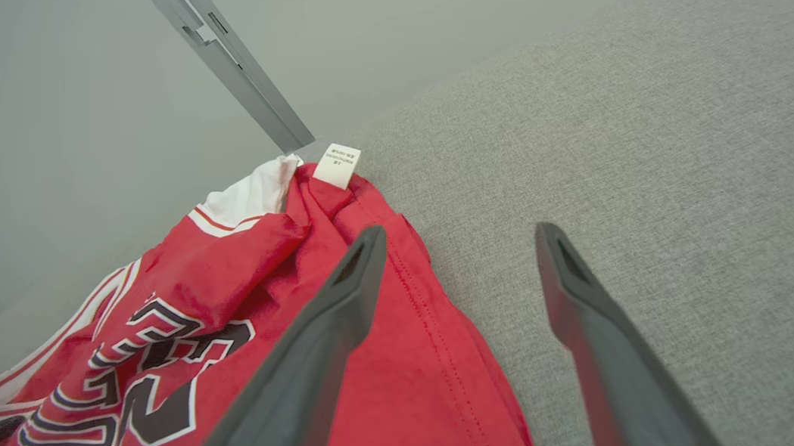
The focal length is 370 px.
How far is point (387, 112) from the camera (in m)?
0.411
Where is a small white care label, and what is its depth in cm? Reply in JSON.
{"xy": [337, 164], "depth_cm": 27.5}
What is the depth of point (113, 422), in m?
0.213
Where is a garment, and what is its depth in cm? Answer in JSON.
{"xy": [129, 385], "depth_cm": 21.4}
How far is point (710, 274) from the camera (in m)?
0.160
